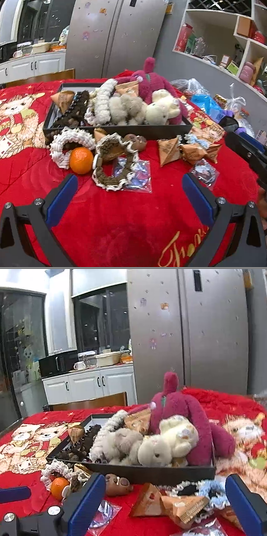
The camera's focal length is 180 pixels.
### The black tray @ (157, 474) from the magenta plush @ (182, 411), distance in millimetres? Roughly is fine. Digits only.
126

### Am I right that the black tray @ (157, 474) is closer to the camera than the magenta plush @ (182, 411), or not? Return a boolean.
True

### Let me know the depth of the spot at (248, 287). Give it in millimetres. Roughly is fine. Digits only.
939

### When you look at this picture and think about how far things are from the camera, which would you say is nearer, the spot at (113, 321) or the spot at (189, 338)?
spot at (189, 338)

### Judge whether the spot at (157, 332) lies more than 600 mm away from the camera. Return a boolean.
True

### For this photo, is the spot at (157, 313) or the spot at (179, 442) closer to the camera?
spot at (179, 442)

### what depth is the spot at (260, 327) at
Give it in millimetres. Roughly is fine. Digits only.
917

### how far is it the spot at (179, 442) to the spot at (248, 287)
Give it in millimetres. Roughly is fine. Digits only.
1437

